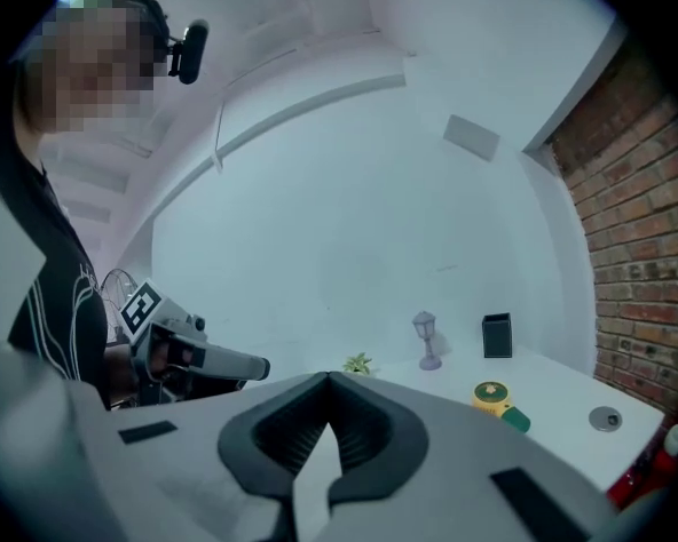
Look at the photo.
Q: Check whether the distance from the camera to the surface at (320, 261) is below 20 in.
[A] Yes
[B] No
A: [B] No
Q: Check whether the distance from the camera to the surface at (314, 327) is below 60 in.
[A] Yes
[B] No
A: [A] Yes
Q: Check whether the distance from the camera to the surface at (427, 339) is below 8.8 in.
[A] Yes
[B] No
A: [B] No
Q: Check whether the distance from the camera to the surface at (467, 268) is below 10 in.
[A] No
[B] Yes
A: [A] No
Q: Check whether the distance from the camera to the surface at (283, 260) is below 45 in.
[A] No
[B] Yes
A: [B] Yes
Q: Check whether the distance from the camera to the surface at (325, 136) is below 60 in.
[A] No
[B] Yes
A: [B] Yes
